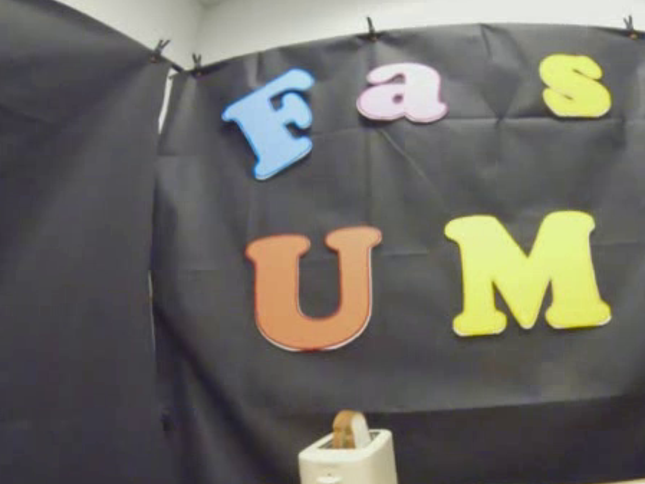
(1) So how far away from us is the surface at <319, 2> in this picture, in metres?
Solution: around 1.792 m
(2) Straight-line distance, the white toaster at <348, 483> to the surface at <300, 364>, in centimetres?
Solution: around 40.6 cm
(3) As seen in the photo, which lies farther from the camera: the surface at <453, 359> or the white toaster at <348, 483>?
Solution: the surface at <453, 359>
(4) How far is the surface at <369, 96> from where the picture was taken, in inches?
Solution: around 50.1 in
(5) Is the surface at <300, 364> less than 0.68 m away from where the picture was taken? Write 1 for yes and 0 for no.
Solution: 0
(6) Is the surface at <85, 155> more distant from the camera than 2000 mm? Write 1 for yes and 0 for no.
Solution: 0
